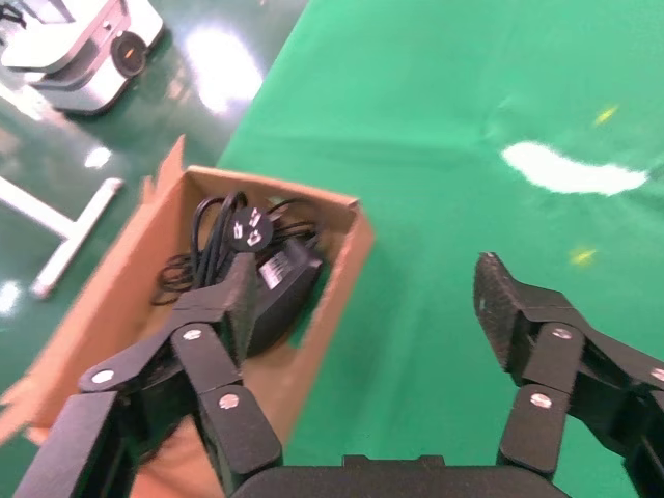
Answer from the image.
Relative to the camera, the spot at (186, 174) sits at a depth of 39.1 cm.
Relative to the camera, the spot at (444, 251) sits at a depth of 34.0 cm.
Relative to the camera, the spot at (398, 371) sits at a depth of 31.1 cm.
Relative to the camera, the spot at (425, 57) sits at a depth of 43.8 cm.
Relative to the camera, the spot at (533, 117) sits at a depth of 36.9 cm.
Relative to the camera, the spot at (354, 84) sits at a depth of 45.1 cm.
